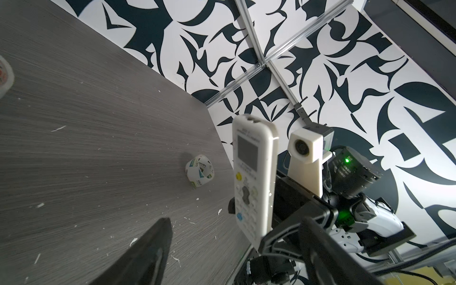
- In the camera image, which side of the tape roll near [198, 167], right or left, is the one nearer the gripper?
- right
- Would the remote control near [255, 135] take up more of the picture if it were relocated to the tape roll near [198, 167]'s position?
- no
